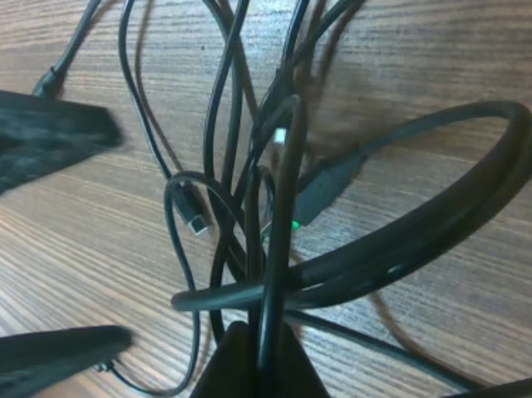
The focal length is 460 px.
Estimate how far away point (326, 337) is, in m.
0.188
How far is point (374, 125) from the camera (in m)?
0.153
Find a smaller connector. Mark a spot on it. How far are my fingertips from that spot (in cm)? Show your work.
Where the fingertips would meet: pixel (261, 344), depth ≈ 9.5 cm
Smaller connector: pixel (187, 198), depth ≈ 21.8 cm
Ahead = object depth − fingertip depth = 21.8 − 9.5 = 12.3 cm
Right of the fingertips ≈ -3.6 cm
Down from the fingertips ≈ -2.4 cm
Total distance = √(ahead² + right² + down²) = √(12.3² + (-3.6)² + (-2.4)²) = 13.0 cm
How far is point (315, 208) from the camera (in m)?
0.175
